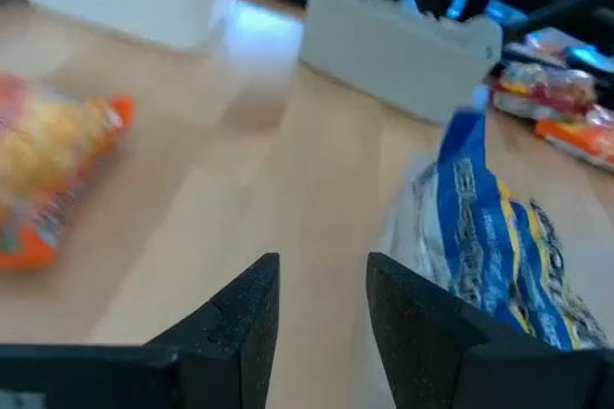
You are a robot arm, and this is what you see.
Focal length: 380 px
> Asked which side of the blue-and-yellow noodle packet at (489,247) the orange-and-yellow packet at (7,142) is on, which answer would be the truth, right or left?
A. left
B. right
A
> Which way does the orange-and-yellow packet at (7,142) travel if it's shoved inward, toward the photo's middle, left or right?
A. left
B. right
B
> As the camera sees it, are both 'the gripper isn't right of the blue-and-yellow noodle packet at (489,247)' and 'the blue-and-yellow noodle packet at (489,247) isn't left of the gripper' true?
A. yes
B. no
A
